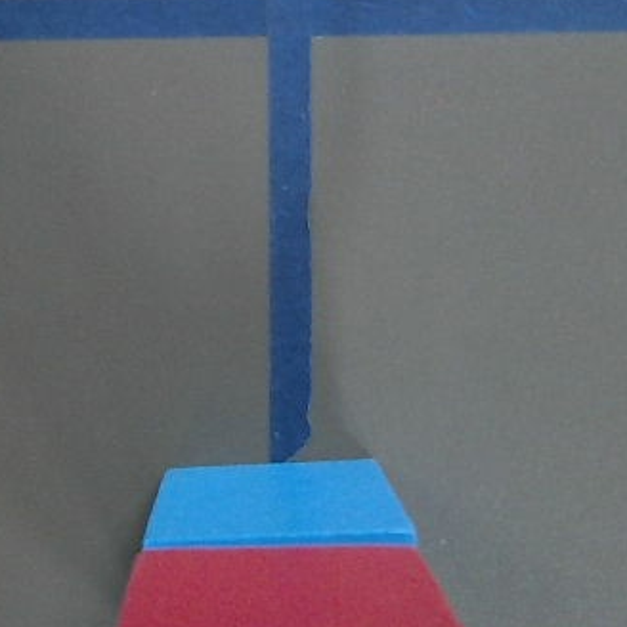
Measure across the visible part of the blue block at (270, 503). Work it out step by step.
Physical span ≈ 4.9 cm
Endpoints: (155, 504), (398, 502)
Apparent span = √((398 - 155)² + (504 - 502)²) = 243 px
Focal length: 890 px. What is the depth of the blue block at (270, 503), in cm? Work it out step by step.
Distance from the camera = focal length × physical span / apparent span = 890 × 4.9 / 243 = 17.9 cm
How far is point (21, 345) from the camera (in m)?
0.211
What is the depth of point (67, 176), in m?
0.209
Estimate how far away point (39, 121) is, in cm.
20.9
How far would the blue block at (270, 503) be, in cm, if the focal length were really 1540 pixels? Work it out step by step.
Distance from the camera = focal length × physical span / apparent span = 1540 × 4.9 / 243 = 31.1 cm
